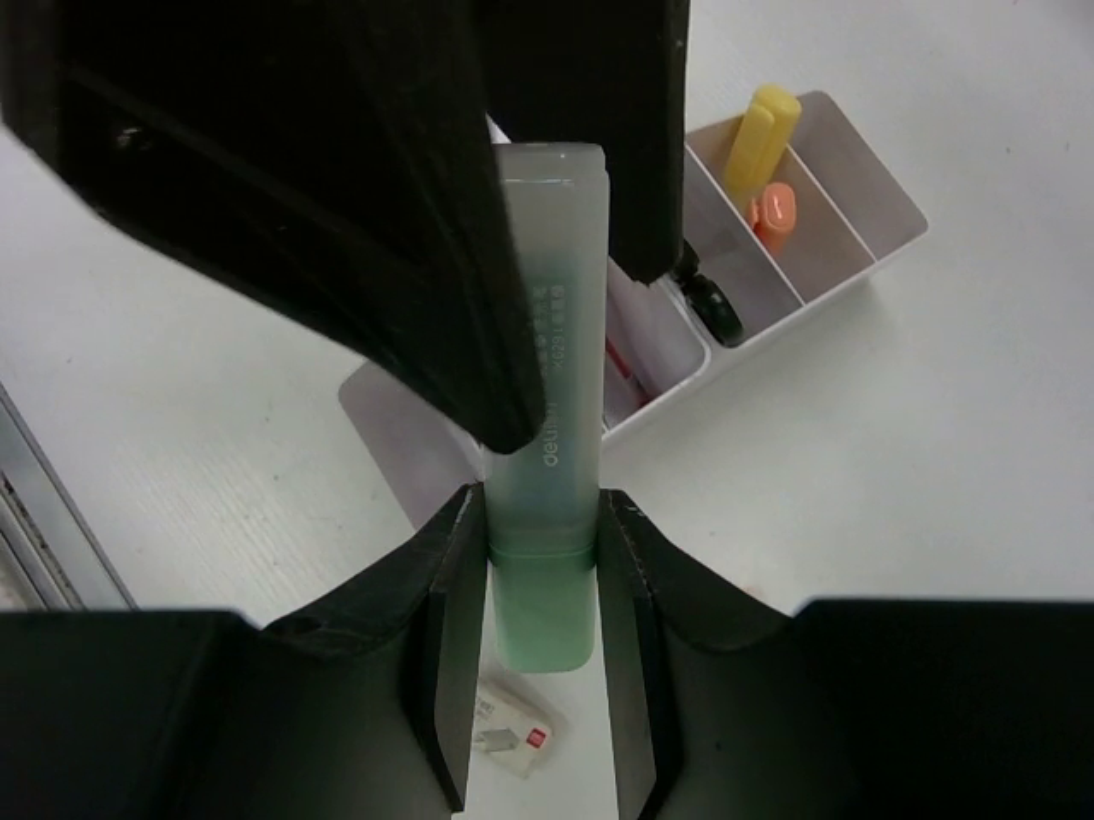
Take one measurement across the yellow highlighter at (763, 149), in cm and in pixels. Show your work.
Actual span ~ 2.1 cm
Edges: (737, 137), (779, 157)
Span in pixels = sqrt((779 - 737)**2 + (157 - 137)**2) = 47 px
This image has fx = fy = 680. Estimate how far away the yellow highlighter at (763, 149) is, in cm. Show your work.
Distance from the camera = focal length * actual span / span in pixels = 680 * 2.1 / 47 = 30.4 cm
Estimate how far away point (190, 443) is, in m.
0.397
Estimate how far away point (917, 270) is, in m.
0.394
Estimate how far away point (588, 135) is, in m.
0.138
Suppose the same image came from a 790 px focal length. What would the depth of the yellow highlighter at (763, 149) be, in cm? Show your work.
Distance from the camera = focal length * actual span / span in pixels = 790 * 2.1 / 47 = 35.3 cm
